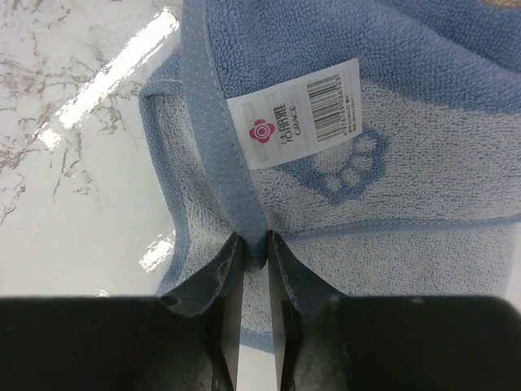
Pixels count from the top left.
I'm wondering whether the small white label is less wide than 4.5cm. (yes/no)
Yes
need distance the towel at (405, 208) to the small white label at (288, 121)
6.8cm
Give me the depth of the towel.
14.5cm
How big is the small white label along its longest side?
5.2cm
